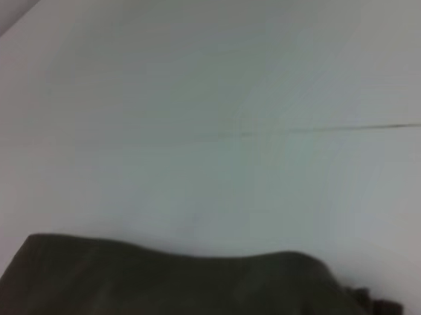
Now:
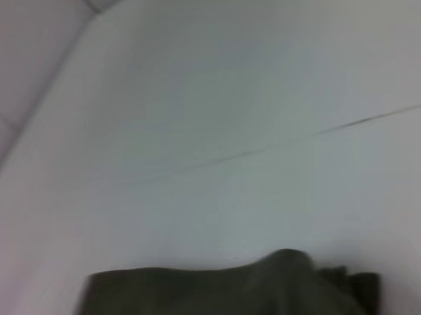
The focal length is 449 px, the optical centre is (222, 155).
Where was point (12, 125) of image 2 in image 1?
out of view
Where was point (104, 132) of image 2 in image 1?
[83, 84]
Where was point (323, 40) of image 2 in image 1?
[357, 40]
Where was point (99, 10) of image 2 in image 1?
out of view
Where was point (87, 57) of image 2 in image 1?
[76, 2]
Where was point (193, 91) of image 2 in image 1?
[197, 62]
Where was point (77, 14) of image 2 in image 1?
out of view
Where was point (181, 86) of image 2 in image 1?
[183, 54]
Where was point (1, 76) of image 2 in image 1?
out of view
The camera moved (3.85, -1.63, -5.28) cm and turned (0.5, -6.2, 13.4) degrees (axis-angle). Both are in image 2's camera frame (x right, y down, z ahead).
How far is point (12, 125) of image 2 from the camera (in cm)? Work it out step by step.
Same point in image 1: out of view, so can't triangulate
Depth ≈ 90.8 cm
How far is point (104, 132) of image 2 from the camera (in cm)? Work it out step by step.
Same point in image 1: (83, 84)
Lens distortion: small
With the camera's turn undone = (83, 84) rotated by (-0.5, 6.2, -13.4) degrees = (123, 118)
Disparity in x = 123 - 104 = 19 px
Pixels from centre = 123 - 222 = -99 px
Depth = (focal length * move right - pixels from centre * move ahead) / disparity = (449 * 3.85 - (-99) * (-5.28)) / 19 = (1728.65 - 522.72) / 19 = 1205.93 / 19 = 63.5 cm
